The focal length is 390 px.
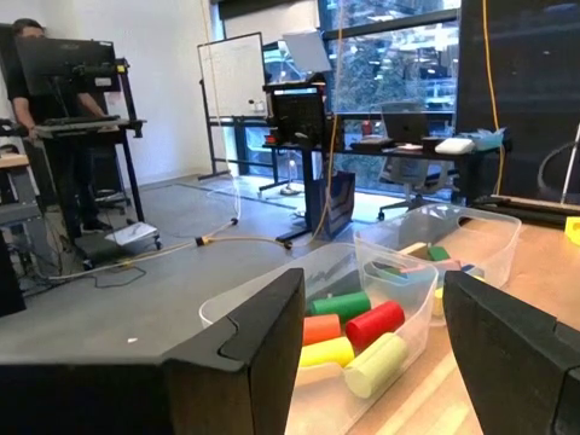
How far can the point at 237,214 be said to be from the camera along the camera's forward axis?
3.884 meters

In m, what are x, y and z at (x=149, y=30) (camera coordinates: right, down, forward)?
(-1.512, -2.025, 4.412)

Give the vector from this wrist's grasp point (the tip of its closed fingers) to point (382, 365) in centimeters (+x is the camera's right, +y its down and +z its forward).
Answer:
(5.7, 10.5, 21.4)

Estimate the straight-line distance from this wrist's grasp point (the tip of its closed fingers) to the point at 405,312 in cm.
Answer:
31.9

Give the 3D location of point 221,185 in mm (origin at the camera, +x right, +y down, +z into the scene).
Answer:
(-817, -389, 4893)

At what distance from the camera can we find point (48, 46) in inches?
95.30

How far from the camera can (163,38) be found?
4518 mm

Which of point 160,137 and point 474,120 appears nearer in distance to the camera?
point 474,120

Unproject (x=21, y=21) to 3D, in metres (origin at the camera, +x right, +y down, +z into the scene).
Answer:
(-2.096, -1.542, 3.293)

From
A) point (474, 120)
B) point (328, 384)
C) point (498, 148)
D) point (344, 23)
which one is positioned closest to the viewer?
point (328, 384)

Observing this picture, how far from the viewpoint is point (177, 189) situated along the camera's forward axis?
5.060 metres

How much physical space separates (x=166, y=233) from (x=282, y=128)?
1.523m

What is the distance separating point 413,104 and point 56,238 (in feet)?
9.098

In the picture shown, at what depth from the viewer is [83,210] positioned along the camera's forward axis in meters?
3.230

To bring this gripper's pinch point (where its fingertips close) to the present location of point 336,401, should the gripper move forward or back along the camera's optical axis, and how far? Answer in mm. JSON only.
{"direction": "forward", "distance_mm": 217}

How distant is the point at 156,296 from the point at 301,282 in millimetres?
2459

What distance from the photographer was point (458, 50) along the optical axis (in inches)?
112.33

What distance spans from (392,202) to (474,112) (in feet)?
3.399

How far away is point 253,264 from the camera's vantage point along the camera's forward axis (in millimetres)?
2704

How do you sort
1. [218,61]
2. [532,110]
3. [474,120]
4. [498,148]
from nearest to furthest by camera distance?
[498,148] → [532,110] → [474,120] → [218,61]

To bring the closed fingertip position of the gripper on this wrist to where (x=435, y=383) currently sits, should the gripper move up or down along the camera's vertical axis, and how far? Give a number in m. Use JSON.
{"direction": "down", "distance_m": 0.126}

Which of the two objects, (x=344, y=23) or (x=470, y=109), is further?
(x=344, y=23)

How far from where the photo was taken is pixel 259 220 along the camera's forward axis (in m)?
3.607

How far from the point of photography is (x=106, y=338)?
2.000 meters

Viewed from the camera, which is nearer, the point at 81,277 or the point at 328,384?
the point at 328,384

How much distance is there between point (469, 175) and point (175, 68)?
3741 millimetres

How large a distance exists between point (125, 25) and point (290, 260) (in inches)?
127.94
